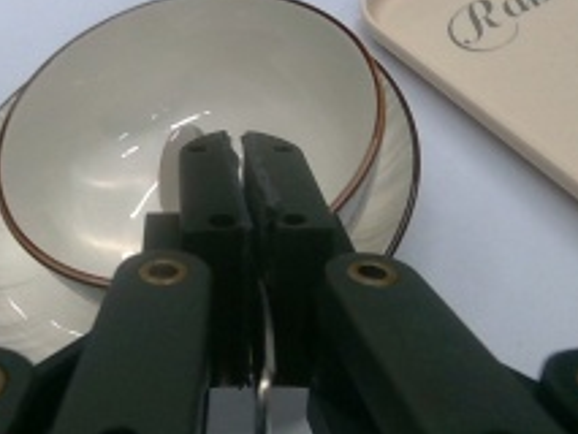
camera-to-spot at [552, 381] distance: 6.7 cm.
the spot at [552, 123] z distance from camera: 24.4 cm.
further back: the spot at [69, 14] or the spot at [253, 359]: The spot at [69, 14].
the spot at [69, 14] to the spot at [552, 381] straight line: 34.6 cm.
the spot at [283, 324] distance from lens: 8.9 cm.
